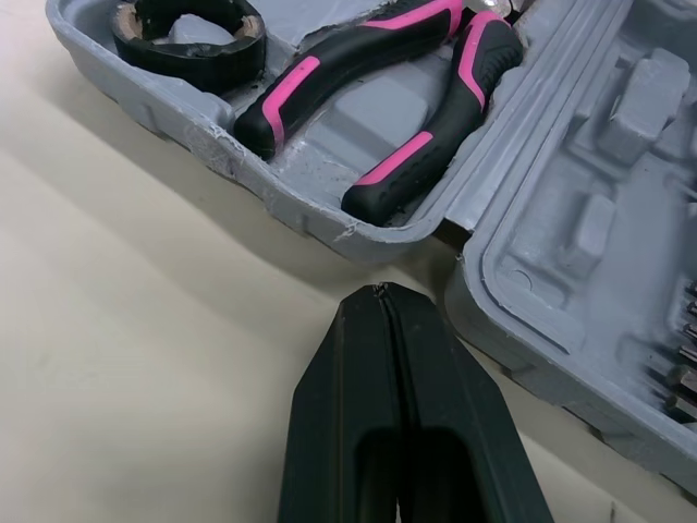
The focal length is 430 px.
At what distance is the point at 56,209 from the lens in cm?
10.3

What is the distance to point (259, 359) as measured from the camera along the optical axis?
9.8 cm

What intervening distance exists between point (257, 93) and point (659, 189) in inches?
5.33

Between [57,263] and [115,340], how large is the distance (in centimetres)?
2.4

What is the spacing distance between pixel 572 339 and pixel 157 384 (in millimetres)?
92

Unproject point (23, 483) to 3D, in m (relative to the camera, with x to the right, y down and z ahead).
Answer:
(-0.062, 0.042, 0.079)

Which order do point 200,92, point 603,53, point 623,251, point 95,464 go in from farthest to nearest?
1. point 603,53
2. point 623,251
3. point 200,92
4. point 95,464

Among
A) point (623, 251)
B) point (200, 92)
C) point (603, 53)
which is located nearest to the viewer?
point (200, 92)

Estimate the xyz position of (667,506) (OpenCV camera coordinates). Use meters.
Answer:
(0.073, 0.057, 0.097)

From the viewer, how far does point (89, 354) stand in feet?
0.299

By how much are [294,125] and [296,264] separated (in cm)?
3.8

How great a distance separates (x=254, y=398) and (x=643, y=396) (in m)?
0.094

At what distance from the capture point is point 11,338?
89mm

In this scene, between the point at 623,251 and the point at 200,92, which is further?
the point at 623,251

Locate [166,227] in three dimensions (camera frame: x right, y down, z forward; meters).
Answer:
(-0.046, -0.008, 0.106)

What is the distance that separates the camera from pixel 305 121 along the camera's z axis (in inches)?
4.76

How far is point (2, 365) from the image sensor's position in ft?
0.285

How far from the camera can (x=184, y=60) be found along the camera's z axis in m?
0.106

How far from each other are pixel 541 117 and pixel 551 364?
0.079 meters

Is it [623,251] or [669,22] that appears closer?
[623,251]

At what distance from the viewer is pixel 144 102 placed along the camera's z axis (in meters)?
0.107

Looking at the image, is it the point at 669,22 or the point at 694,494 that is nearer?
the point at 694,494

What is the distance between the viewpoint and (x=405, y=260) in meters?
0.115
